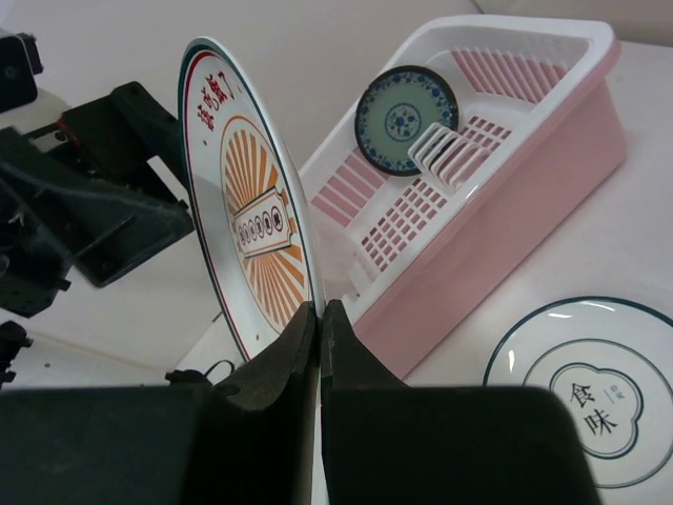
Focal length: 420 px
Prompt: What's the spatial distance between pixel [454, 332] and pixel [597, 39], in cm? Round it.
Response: 30 cm

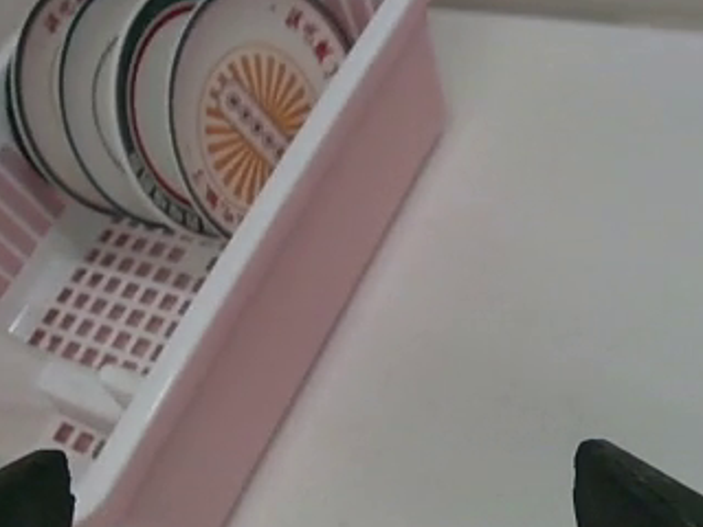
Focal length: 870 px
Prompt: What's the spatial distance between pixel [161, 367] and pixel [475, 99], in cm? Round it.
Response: 36 cm

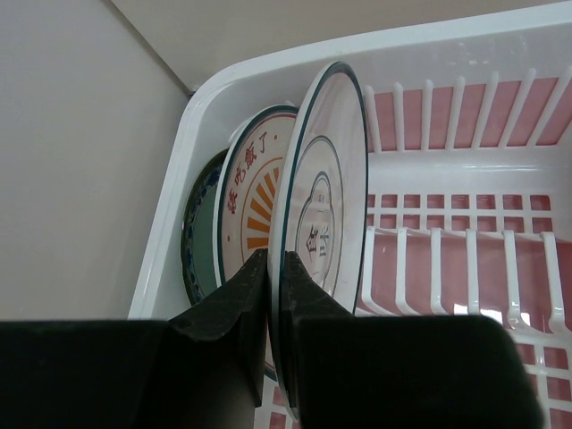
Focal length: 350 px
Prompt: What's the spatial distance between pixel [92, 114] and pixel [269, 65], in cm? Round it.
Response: 23 cm

